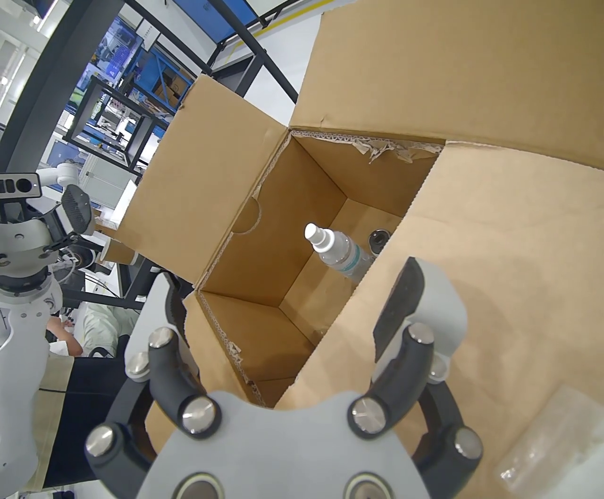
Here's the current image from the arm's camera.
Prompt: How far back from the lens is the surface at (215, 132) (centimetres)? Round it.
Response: 24 cm

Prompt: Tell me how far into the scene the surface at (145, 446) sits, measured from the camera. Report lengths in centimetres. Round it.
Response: 7 cm

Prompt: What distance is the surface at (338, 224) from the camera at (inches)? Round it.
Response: 14 in

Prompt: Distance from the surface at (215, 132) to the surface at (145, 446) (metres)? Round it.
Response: 0.27 m

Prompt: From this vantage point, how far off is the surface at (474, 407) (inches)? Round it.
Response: 4 in

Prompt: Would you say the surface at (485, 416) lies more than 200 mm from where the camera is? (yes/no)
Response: No

